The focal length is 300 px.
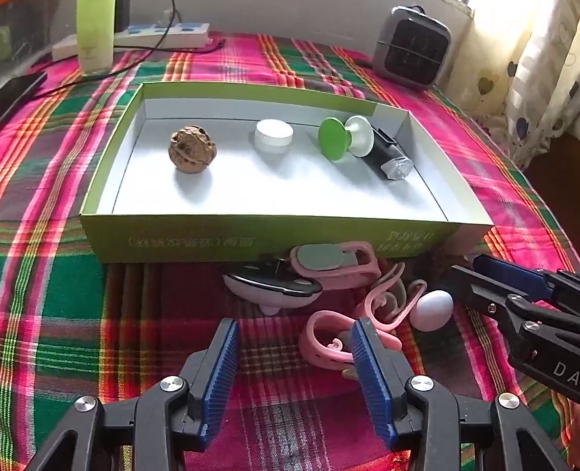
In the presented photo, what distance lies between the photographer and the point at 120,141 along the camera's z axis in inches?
6.26

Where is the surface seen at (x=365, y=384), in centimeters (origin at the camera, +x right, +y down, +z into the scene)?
(2.5, 4.9, 8.8)

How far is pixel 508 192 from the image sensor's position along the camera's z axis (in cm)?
28.7

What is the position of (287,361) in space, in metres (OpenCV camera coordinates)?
(-0.001, 0.057, 0.127)

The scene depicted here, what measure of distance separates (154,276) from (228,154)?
10.5 cm

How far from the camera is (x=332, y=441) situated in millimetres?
106

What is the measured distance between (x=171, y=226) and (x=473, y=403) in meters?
0.129

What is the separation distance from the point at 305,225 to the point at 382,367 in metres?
0.074

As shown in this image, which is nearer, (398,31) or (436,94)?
(398,31)

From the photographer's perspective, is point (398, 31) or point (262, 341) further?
point (398, 31)

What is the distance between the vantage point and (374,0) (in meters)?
0.491

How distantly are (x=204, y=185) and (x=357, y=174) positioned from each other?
0.115 meters

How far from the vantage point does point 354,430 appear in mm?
111

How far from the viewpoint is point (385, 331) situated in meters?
0.129

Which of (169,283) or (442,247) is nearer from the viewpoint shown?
(169,283)

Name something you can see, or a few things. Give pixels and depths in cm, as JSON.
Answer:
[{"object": "green spool", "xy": [344, 139], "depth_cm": 21.2}, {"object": "white egg", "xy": [431, 303], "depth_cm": 14.1}, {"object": "black light", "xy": [388, 157], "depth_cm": 22.1}, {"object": "white cap", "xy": [274, 136], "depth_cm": 20.2}, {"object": "pink clips", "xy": [335, 347], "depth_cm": 12.0}, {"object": "walnut", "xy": [193, 148], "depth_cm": 17.2}]

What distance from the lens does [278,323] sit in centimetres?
13.9

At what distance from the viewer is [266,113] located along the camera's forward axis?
0.239 metres
